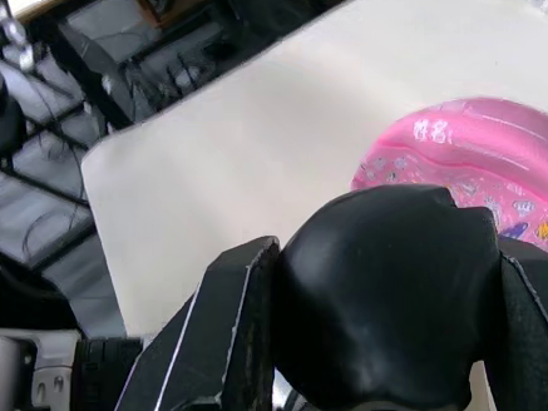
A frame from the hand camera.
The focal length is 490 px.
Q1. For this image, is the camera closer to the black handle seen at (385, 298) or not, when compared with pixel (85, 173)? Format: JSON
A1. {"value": true}

